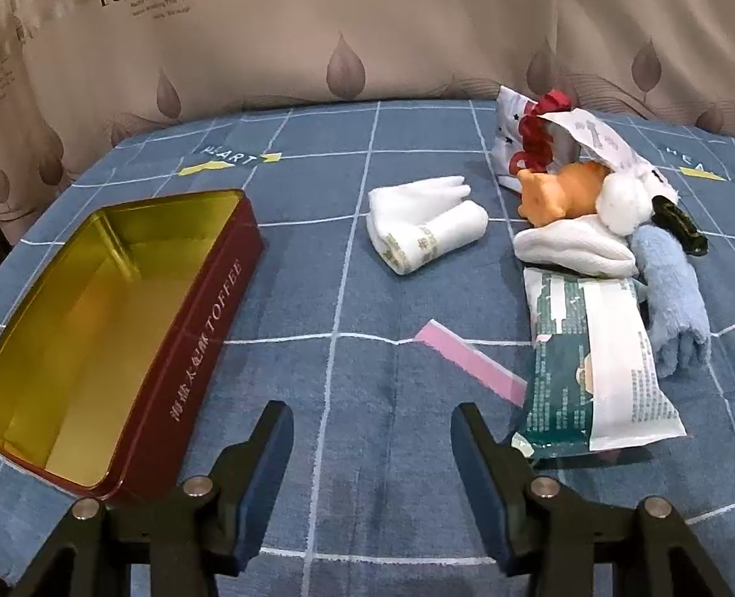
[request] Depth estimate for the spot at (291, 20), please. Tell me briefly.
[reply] It's 16.5 in away.
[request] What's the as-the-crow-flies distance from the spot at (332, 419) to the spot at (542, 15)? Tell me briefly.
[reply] Around 20.2 in, point to point.
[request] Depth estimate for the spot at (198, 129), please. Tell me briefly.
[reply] I'd say 20.7 in.
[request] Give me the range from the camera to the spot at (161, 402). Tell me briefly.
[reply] Close to 6.9 in.
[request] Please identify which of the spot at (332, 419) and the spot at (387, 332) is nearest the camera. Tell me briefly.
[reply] The spot at (332, 419), I think.
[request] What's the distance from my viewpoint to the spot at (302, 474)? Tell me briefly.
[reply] I'd estimate 7.1 in.
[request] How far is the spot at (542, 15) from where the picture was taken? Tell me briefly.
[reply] Maybe 14.5 in.
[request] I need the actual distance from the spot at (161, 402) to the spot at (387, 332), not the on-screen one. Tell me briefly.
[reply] ~5.3 in
